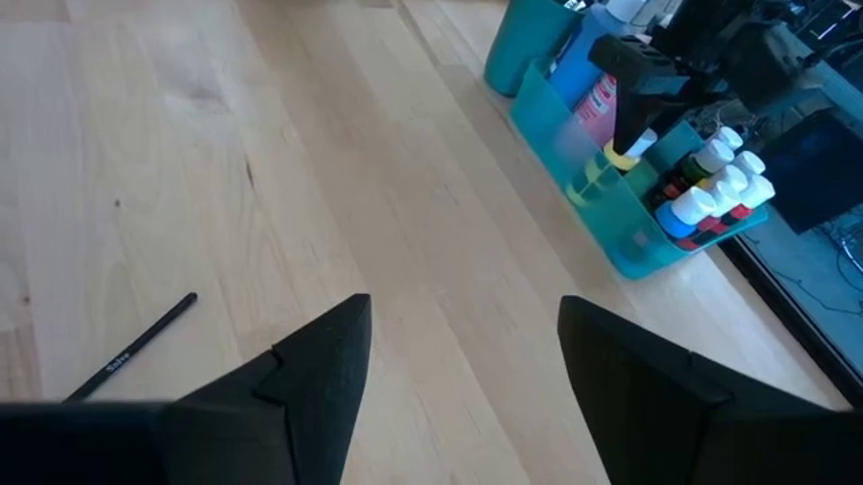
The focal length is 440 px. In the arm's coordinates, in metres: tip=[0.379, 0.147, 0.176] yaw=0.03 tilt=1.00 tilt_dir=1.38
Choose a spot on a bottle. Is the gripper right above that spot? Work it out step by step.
Bottle: at (607, 19)
Spot straight below the gripper: (344, 447)
Error right in the image ≈ 0.182 m
Error up in the image ≈ 0.348 m
Image right, in the arm's axes = (cos(yaw), sin(yaw)) = (cos(0.03), sin(0.03)) = (1.000, 0.030)
Image up, in the arm's axes = (-sin(yaw), cos(yaw)) = (-0.030, 1.000)
Move = error right × image right + error up × image up = 0.182 × (1.000, 0.030) + 0.348 × (-0.030, 1.000) = (0.172, 0.353) m
New position = tip + move = (0.379, 0.147) + (0.172, 0.353) = (0.551, 0.500) m
Distance to move = √(0.172² + 0.353²) = 0.393 m
Lined up (within 0.02 m)? 0.393 ≥ 0.02, so no
